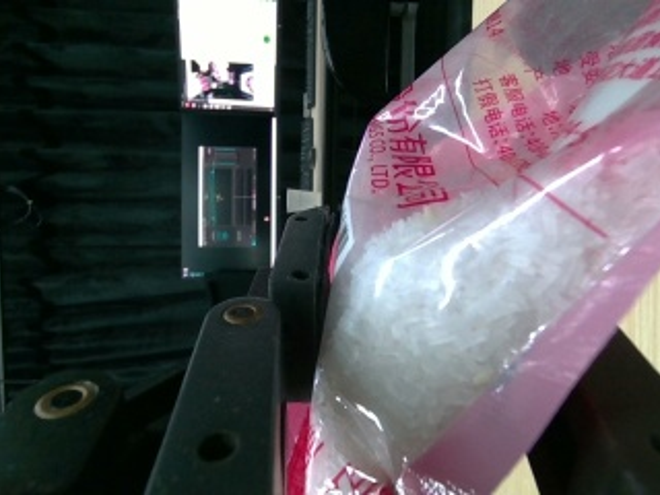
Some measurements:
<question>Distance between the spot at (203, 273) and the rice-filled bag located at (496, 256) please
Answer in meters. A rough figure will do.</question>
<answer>~1.94 meters</answer>
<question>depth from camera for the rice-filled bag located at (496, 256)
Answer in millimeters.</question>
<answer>~63 millimeters</answer>
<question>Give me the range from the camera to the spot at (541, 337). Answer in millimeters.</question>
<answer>~57 millimeters</answer>
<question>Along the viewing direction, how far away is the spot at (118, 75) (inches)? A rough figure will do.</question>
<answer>~87 inches</answer>
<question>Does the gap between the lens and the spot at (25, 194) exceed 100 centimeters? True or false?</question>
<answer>true</answer>
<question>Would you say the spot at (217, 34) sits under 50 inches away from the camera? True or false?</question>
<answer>false</answer>
